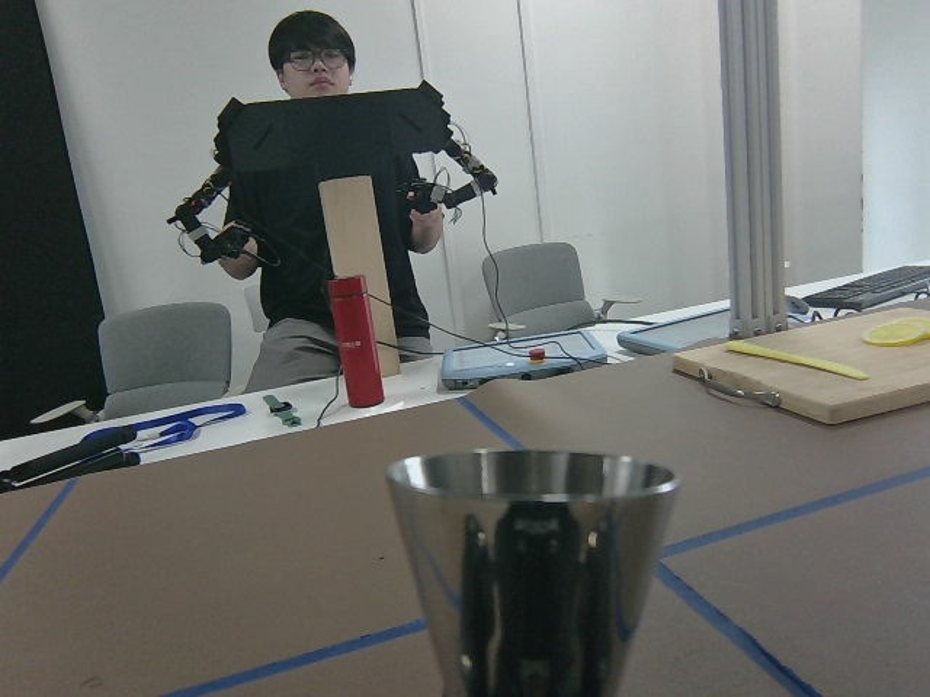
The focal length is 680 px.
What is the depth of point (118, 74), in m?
2.244
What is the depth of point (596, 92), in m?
2.783
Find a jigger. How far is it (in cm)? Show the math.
Position in the image: (534, 545)
Edge pixels: (413, 573), (651, 573)
Span in the image = 651 - 413 = 238 px
Actual span ≈ 7.3 cm
Depth = focal length * actual span / span in the image = 680 * 7.3 / 238 = 20.9 cm
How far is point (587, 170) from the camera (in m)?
2.831
